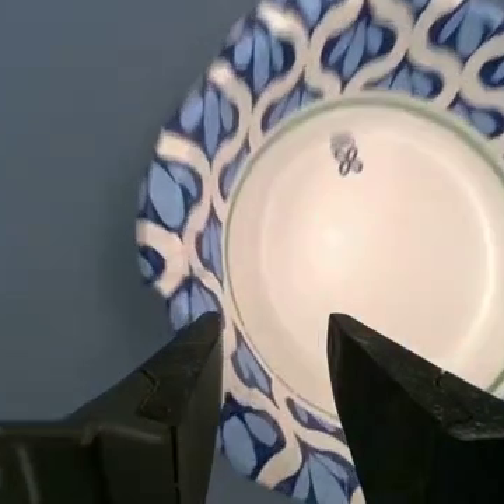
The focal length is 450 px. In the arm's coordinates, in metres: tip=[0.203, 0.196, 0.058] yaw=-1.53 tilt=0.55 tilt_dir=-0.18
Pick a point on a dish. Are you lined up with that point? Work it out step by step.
Dish: at (399, 181)
Where the gripper would land: (248, 328)
Gap right in the image ~ 0.060 m
Gap up in the image ~ 0.057 m
Image right, in the arm's axes = (cos(yaw), sin(yaw)) = (cos(-1.53), sin(-1.53)) = (0.041, -0.999)
Image up, in the arm's axes = (-sin(yaw), cos(yaw)) = (0.999, 0.041)
Move = gap right * image right + gap up * image up = 0.060 * (0.041, -0.999) + 0.057 * (0.999, 0.041) = (0.059, -0.058) m
New position = tip + move = (0.203, 0.196) + (0.059, -0.058) = (0.262, 0.138) m
Distance to move = sqrt(0.059**2 + (-0.058)**2) = 0.083 m
Lined up (within 0.02 m)? 0.083 >= 0.02, so no
